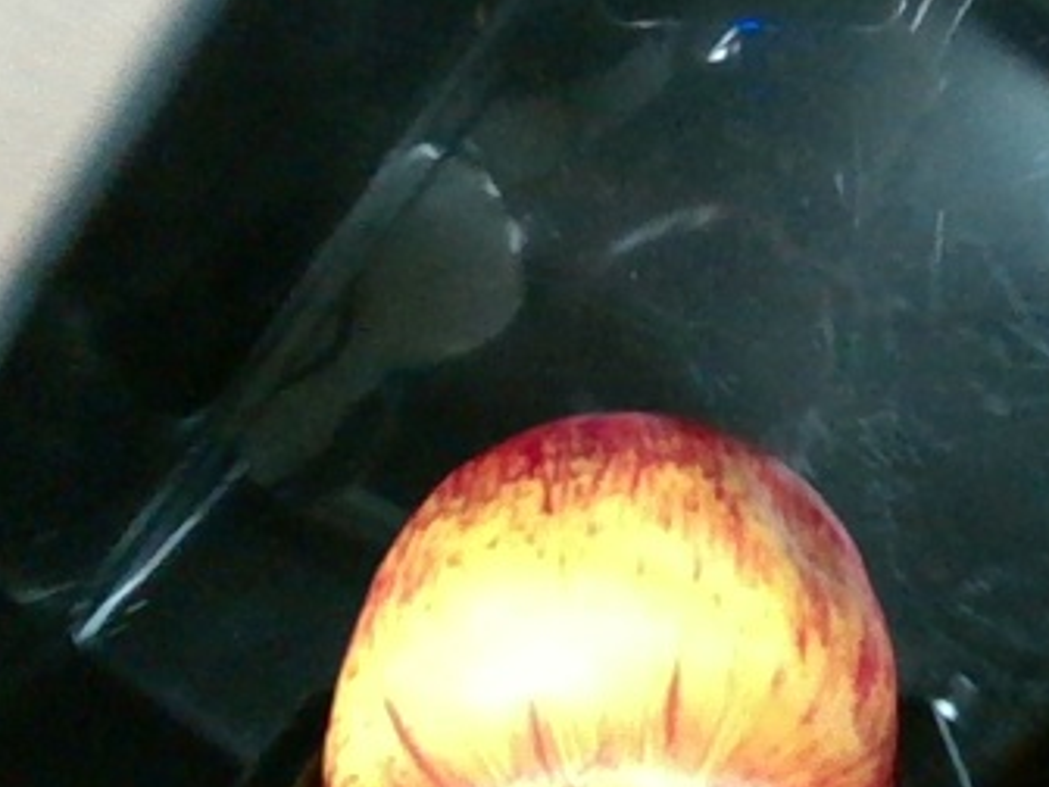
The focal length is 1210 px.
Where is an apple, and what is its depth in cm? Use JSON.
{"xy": [610, 747], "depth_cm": 12.0}
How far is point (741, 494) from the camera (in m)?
0.137
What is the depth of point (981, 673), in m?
0.241
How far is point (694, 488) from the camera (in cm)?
13.4
